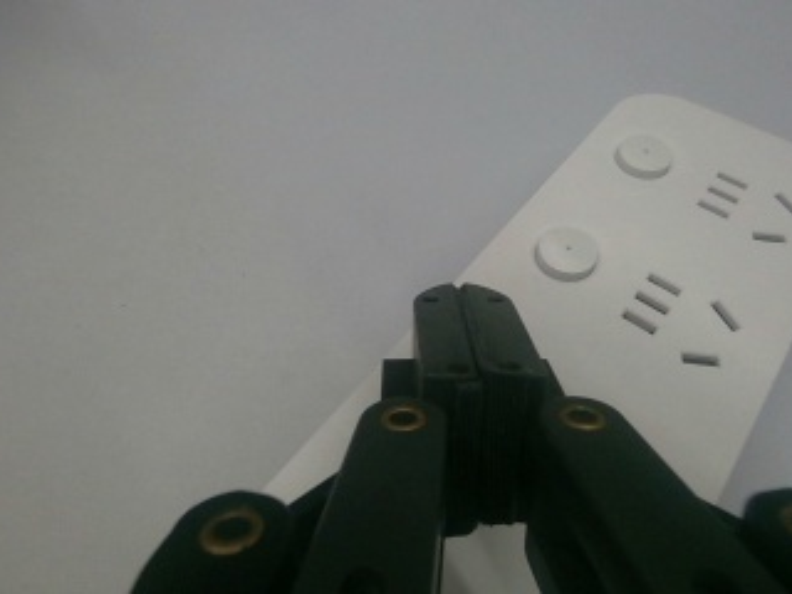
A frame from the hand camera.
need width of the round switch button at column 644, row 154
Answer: ~0.015 m.
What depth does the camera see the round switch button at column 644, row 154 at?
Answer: ~0.144 m.
